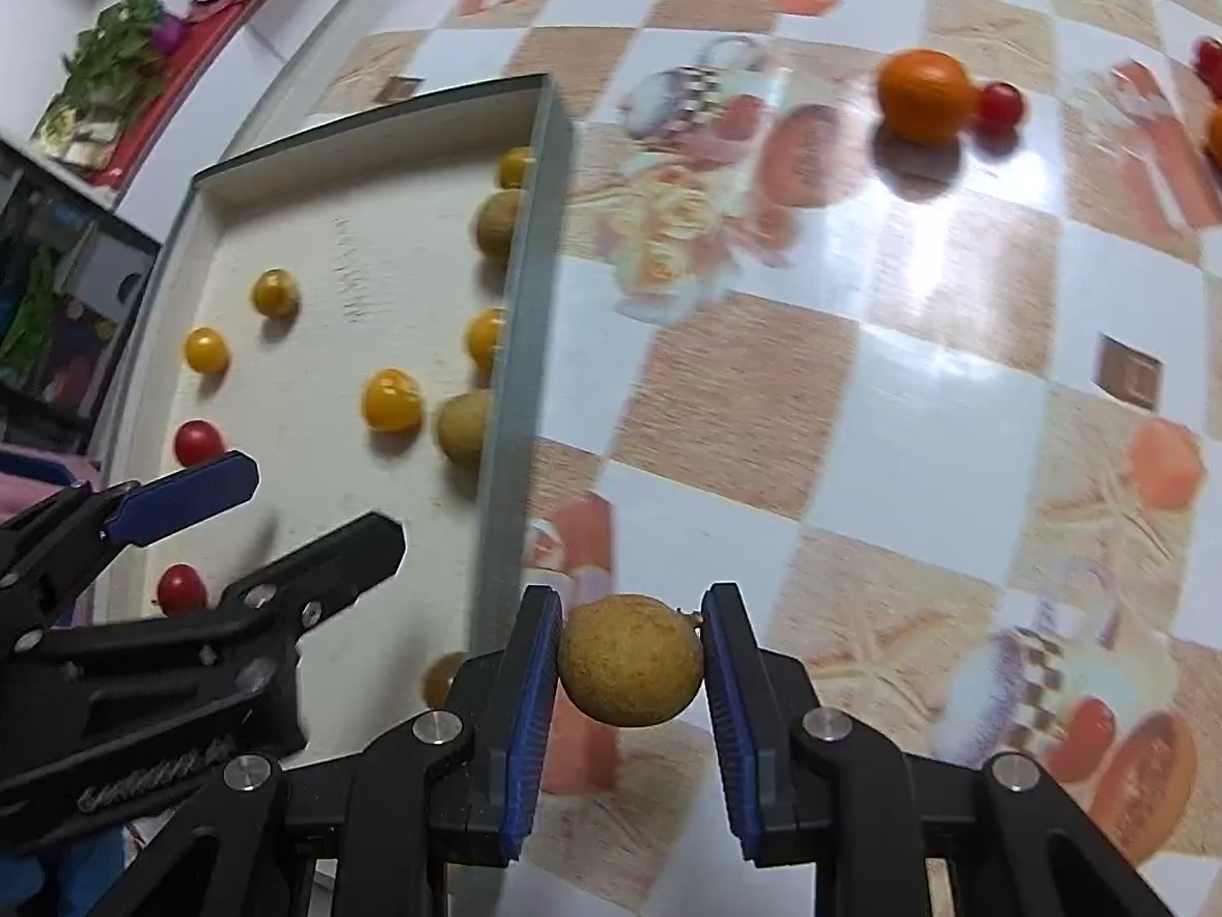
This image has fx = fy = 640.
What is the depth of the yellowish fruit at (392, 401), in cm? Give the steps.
Physical size ≈ 2.2 cm
Edge pixels: (392, 368), (392, 433)
Size in the image = 433 - 368 = 65 px
Depth = focal length × physical size / size in the image = 640 × 2.2 / 65 = 21.7 cm
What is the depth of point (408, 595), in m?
0.201
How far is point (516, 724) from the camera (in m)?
0.076
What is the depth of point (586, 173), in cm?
23.4
